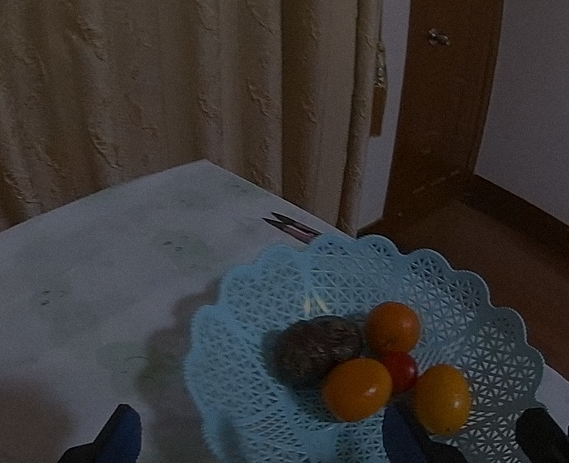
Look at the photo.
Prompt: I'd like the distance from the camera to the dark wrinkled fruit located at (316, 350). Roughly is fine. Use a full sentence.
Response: Relative to the camera, the dark wrinkled fruit located at (316, 350) sits at a depth of 22 cm.

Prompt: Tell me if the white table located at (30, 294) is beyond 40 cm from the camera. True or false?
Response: false

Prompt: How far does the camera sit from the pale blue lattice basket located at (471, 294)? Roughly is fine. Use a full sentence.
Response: In this image, the depth of the pale blue lattice basket located at (471, 294) is roughly 25 cm.

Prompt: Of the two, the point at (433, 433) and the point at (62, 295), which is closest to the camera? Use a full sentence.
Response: Of the point at (433, 433) and the point at (62, 295), the lower depth value goes to the point at (433, 433).

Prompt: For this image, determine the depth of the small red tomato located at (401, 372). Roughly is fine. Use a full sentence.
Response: The small red tomato located at (401, 372) sits 22 cm from the camera.

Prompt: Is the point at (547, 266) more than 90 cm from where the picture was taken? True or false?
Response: true

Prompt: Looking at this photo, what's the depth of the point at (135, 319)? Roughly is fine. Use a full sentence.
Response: The estimated depth of the point at (135, 319) from the camera is 28 cm.

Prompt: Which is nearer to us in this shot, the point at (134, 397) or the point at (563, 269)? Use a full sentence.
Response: Of the point at (134, 397) and the point at (563, 269), the shallower in depth is the point at (134, 397).

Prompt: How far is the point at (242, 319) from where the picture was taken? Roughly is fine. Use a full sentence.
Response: The point at (242, 319) has a depth from the camera of 24 cm.

